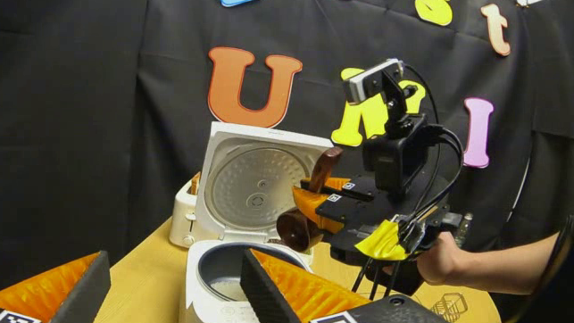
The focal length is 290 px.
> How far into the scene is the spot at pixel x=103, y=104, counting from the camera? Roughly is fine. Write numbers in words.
seventy-one centimetres
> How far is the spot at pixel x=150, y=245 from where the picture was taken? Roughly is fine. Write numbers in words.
sixty-one centimetres
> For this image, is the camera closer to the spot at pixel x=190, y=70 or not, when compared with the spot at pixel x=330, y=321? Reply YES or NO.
NO
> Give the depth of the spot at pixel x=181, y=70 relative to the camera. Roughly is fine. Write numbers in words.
eighty-six centimetres
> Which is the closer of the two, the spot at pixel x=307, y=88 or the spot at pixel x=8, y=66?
the spot at pixel x=8, y=66
